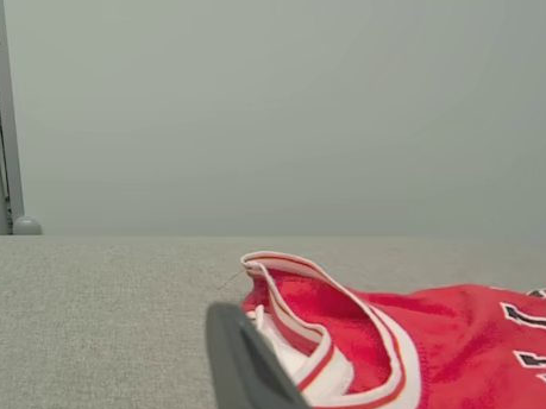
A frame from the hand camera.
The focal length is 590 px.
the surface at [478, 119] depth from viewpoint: 30 in.
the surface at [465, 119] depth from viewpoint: 30 in.
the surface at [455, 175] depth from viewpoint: 31 in.
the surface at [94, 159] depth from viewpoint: 28 in.
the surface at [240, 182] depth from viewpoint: 30 in.
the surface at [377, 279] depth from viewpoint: 17 in.
